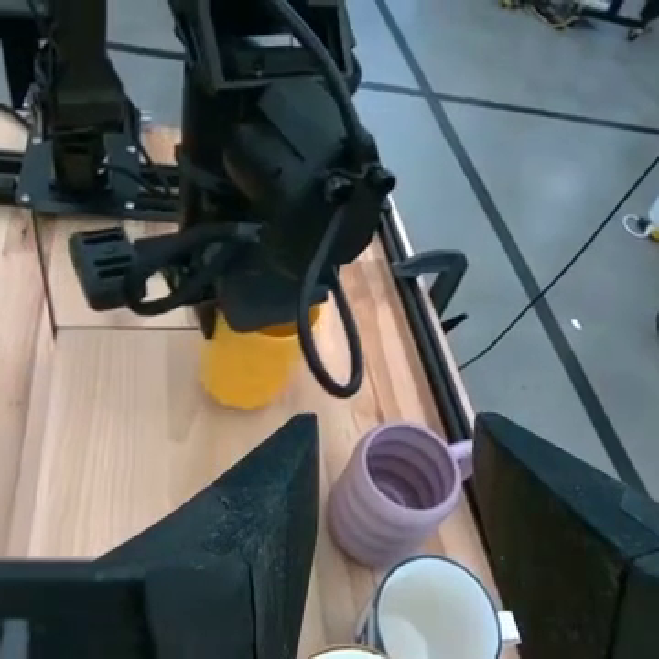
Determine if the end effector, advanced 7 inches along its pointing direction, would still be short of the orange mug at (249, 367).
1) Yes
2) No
1
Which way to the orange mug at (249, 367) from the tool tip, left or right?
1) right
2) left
2
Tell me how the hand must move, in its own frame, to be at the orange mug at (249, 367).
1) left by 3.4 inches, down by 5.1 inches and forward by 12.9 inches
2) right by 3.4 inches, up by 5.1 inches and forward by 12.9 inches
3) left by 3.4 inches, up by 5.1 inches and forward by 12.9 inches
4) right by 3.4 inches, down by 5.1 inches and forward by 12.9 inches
1
